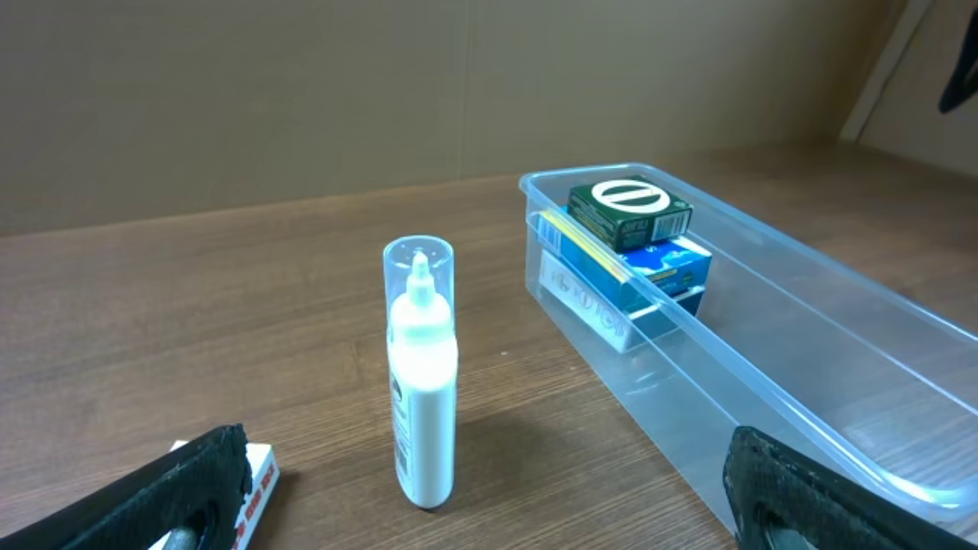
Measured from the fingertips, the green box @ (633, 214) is 272 millimeters away.
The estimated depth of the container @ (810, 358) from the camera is 328 millimeters.
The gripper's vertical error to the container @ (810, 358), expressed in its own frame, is 121 millimeters down.
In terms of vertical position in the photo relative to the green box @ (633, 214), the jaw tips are further down.
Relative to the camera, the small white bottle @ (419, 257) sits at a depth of 203 millimeters.
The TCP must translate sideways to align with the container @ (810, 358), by 215 millimeters to the right.
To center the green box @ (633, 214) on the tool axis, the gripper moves 98 millimeters to the right and 38 millimeters down.
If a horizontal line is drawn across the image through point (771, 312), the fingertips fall below it.
